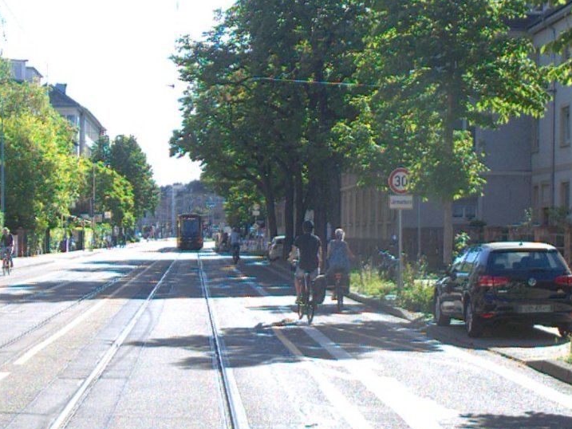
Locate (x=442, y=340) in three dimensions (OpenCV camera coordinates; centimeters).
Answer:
(227, 176, 1888)

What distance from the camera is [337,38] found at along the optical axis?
158ft

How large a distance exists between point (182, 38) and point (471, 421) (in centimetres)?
4117

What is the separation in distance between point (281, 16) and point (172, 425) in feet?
125

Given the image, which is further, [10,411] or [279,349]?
[279,349]

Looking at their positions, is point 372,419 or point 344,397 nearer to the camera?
point 372,419

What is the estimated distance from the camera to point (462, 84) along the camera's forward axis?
2726 centimetres

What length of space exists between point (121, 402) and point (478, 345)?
7.82 m

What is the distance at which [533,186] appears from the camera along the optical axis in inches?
2326

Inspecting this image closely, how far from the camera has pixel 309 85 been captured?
52.7 metres

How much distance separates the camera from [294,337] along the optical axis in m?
18.6

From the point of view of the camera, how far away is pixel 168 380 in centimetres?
1321

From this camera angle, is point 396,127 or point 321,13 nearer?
point 396,127

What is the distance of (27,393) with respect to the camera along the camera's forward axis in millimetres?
11823

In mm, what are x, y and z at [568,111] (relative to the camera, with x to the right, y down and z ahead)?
(11730, -4095, 54341)

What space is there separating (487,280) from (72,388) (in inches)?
381

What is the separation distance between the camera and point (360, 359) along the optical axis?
1543cm

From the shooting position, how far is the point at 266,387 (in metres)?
12.6

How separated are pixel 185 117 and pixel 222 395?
58551 millimetres

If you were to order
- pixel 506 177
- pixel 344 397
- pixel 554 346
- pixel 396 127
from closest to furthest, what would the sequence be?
pixel 344 397 → pixel 554 346 → pixel 396 127 → pixel 506 177

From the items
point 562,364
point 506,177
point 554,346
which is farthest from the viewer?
point 506,177

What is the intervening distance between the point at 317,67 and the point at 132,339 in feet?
98.4

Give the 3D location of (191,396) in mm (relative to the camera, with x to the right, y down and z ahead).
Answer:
(-856, 1581, 11692)
